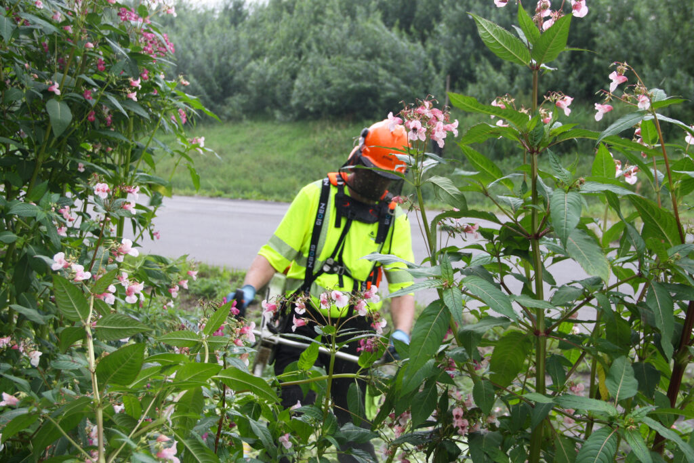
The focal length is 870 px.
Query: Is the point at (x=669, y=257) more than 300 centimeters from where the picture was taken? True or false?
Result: False
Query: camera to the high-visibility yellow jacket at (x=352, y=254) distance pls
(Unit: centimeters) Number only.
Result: 364
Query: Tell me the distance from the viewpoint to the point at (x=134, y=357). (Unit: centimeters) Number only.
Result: 205
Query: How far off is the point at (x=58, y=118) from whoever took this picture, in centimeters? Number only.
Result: 282
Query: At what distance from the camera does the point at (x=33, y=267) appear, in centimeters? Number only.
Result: 276
